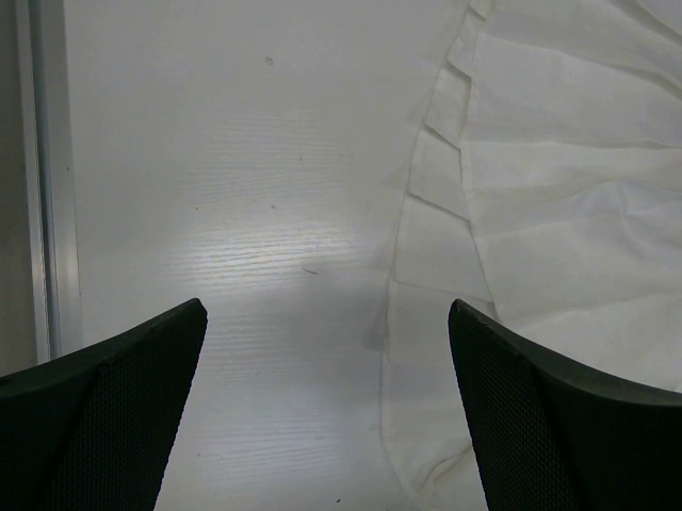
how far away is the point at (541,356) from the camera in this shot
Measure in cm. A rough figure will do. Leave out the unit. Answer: 9
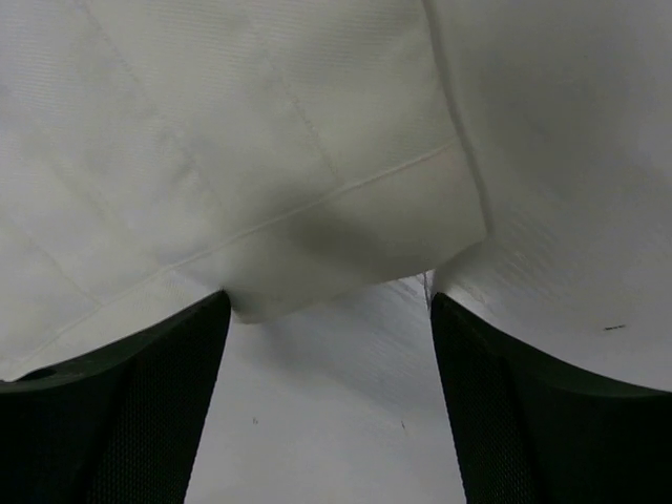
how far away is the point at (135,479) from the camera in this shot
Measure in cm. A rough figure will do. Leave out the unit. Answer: 8
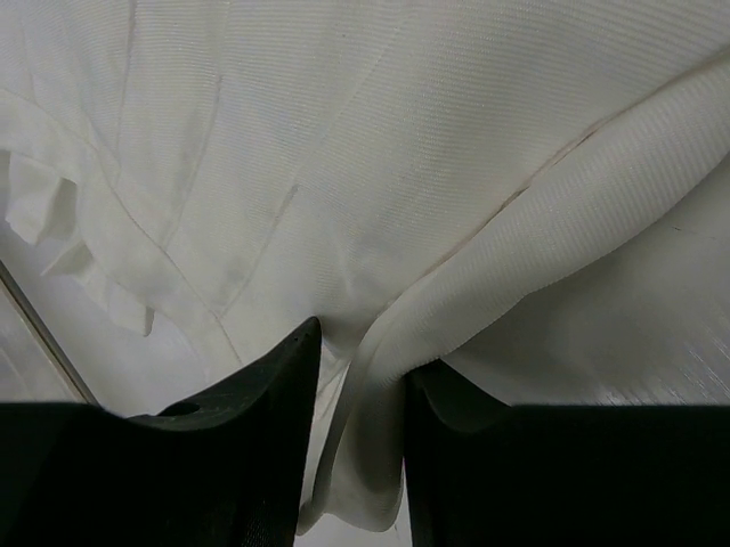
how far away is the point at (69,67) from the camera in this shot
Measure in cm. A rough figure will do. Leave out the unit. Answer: 19
